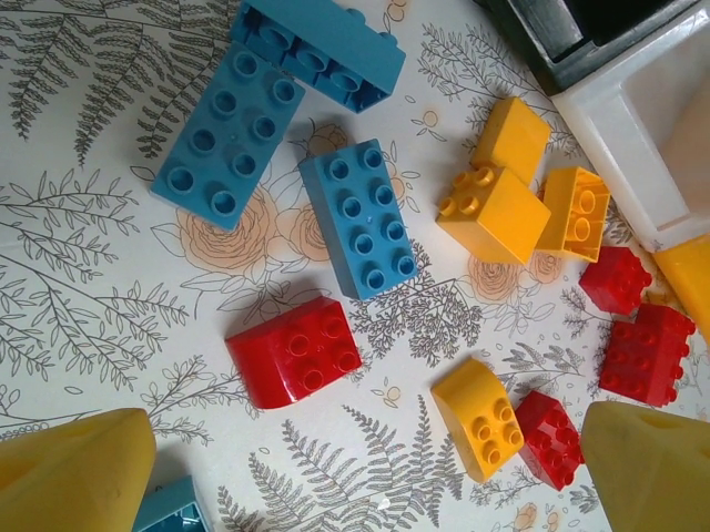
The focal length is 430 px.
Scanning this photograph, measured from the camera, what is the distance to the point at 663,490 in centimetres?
7.0

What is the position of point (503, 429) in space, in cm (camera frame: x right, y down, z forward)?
(7.7, 8.7, 22.9)

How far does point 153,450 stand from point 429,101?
192 millimetres

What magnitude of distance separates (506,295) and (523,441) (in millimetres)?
81

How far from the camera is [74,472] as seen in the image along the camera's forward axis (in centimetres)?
7.1

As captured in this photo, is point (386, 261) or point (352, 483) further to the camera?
point (352, 483)

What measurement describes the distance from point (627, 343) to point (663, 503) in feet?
0.809

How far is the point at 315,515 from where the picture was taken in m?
0.205

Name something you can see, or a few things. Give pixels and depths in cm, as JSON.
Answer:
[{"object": "blue bricks", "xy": [357, 216], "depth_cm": 17.7}]

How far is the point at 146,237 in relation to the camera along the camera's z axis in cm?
16.5

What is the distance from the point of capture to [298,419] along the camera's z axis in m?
0.198

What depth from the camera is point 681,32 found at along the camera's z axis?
0.194m

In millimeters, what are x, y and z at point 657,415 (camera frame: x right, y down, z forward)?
(57, 29, 82)

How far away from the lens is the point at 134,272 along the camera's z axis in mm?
164

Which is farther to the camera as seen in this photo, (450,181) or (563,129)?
(563,129)

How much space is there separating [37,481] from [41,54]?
0.147 m

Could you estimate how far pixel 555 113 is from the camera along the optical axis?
0.257m
